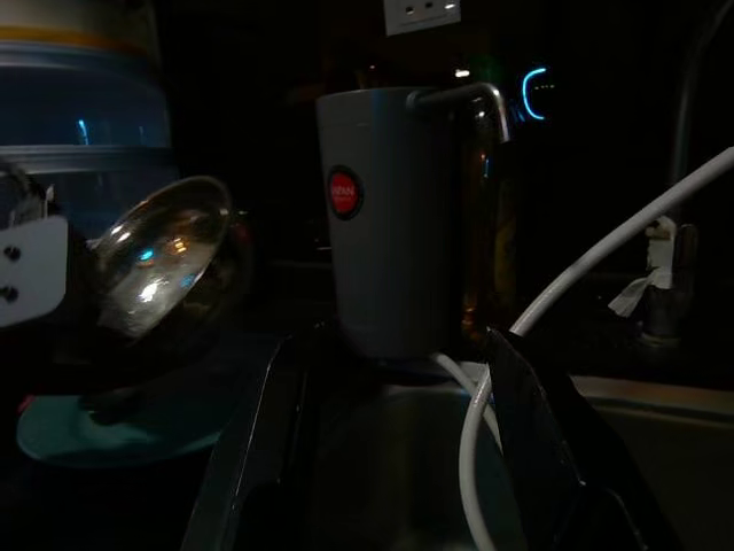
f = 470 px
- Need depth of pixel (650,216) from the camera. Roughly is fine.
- 30 centimetres
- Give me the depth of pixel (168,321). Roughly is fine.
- 27 centimetres
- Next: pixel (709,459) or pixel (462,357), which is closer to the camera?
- Pixel (709,459)
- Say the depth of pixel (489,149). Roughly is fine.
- 41 centimetres
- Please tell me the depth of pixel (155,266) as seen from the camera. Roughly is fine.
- 35 centimetres
